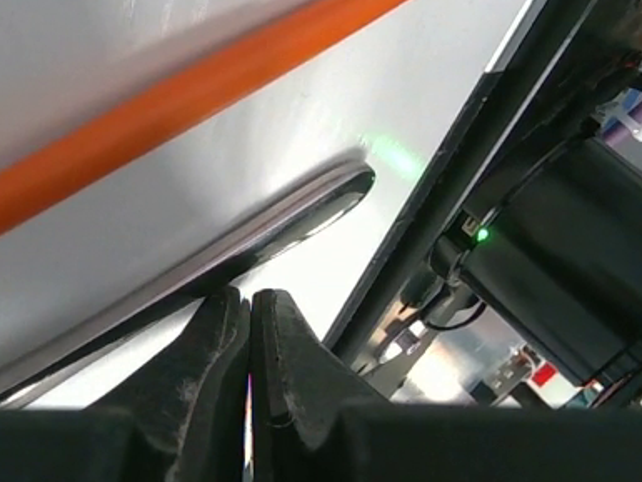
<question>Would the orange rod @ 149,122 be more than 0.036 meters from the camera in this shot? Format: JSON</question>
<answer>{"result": true}</answer>
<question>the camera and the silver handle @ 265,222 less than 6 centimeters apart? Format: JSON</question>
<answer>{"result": false}</answer>
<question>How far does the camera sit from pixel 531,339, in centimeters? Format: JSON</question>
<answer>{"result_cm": 20.2}</answer>
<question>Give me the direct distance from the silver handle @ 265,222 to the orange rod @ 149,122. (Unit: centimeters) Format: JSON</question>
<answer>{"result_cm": 5.5}</answer>
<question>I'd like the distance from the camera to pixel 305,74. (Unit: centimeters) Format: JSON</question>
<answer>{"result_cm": 11.0}</answer>
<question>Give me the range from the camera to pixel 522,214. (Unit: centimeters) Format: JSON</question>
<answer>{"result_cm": 19.5}</answer>
